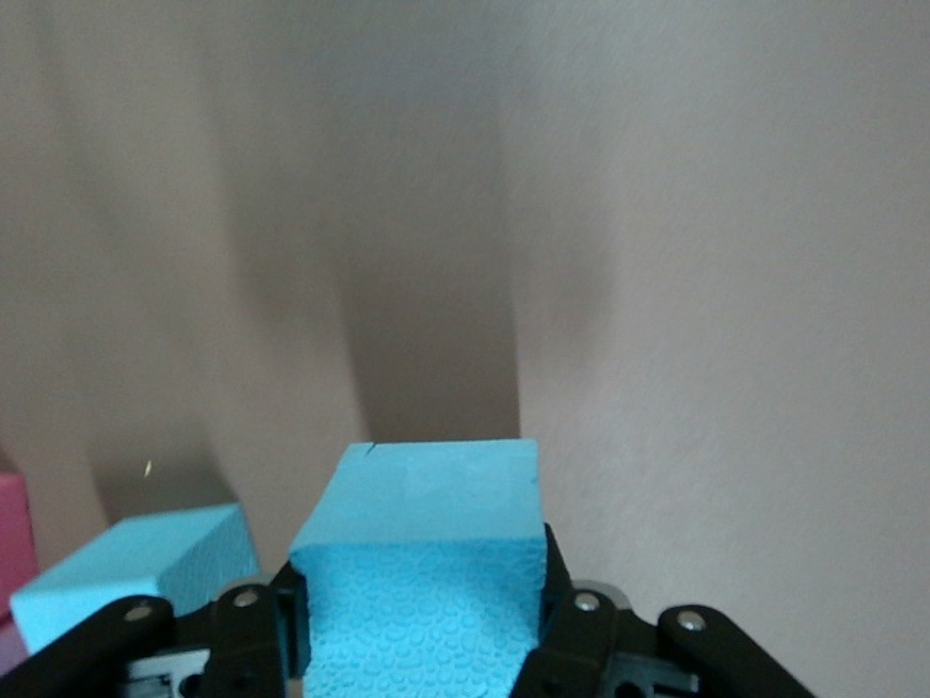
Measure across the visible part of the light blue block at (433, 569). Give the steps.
Physical size ≈ 5.5 cm
Opposite edges: (298, 569), (544, 569)
Size in pixels = 544 - 298 = 246 px
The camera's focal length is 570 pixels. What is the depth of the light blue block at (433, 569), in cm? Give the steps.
Depth = focal length * physical size / size in pixels = 570 * 5.5 / 246 = 12.7 cm
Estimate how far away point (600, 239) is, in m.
0.21
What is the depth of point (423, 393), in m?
0.23
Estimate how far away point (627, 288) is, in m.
0.21
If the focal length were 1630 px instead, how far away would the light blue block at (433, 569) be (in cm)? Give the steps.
Depth = focal length * physical size / size in pixels = 1630 * 5.5 / 246 = 36.4 cm
